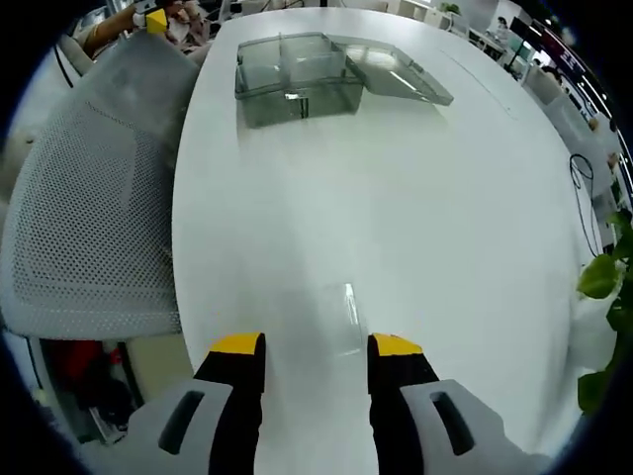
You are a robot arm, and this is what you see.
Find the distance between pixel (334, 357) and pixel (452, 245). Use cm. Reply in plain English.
The straight-line distance between pixel (334, 357) and pixel (452, 245) is 12.3 cm.
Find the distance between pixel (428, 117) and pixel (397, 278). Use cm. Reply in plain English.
The straight-line distance between pixel (428, 117) and pixel (397, 278) is 19.4 cm.
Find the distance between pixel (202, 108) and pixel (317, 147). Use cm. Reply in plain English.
The straight-line distance between pixel (202, 108) and pixel (317, 147) is 16.4 cm.
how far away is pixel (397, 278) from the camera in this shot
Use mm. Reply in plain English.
From the lens, pixel (397, 278) is about 136 mm away.
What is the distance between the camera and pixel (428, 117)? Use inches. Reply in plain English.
The range from the camera to pixel (428, 117) is 7.4 in.
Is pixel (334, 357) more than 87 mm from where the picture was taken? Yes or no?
Yes.
